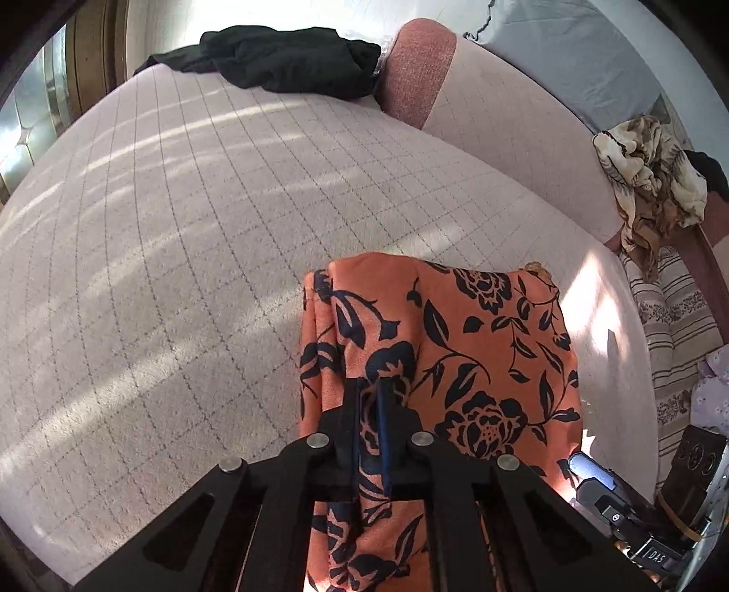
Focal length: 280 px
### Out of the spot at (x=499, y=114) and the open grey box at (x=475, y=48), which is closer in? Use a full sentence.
This image doesn't seem to have an open grey box in it.

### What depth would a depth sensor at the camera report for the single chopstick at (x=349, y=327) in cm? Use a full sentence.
I can't find the single chopstick in this picture.

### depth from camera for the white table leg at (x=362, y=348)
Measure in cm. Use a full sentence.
I don't see any white table leg in this image.

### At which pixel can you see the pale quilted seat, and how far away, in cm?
(x=159, y=227), 18.0 cm

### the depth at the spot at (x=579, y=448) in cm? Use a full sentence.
Along the camera's viewing axis, the spot at (x=579, y=448) is 16.7 cm out.

